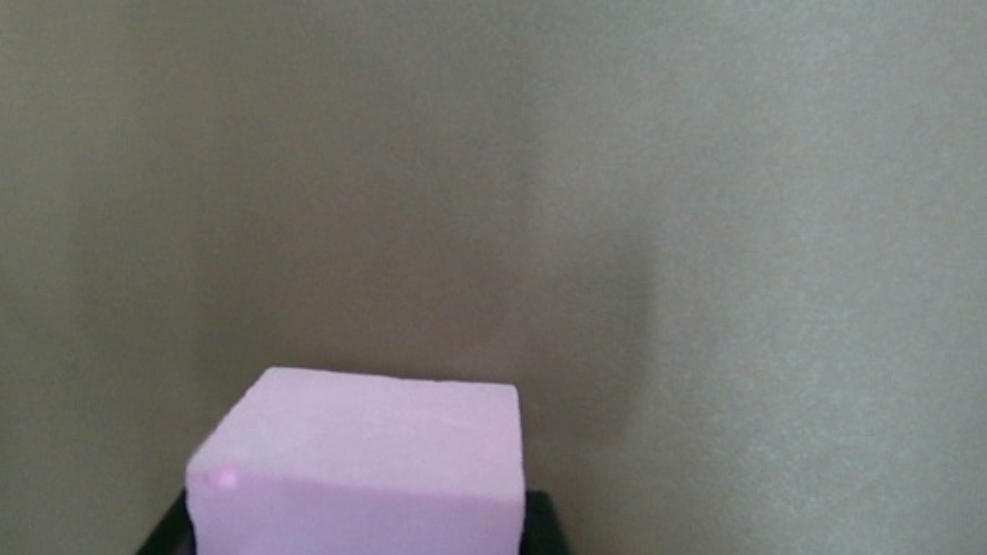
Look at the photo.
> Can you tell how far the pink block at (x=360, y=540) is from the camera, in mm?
127
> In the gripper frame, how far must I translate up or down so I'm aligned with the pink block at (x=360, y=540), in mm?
up: 19
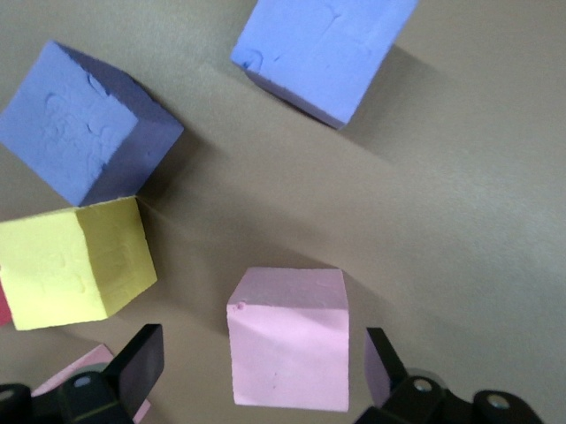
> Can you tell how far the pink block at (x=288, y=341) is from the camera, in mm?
174
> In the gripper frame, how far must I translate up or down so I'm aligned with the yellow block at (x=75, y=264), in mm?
up: 34
